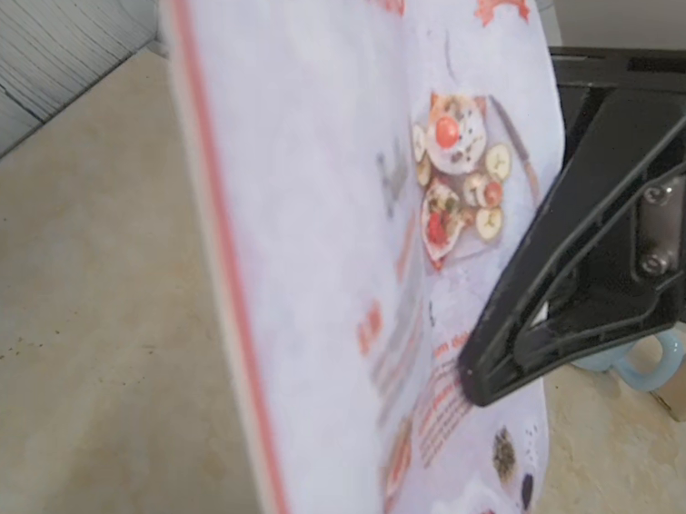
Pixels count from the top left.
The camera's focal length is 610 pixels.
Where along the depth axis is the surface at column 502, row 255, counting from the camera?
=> 5.3in.
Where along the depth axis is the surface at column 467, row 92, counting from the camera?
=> 5.0in.
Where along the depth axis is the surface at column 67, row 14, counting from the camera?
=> 20.8in.
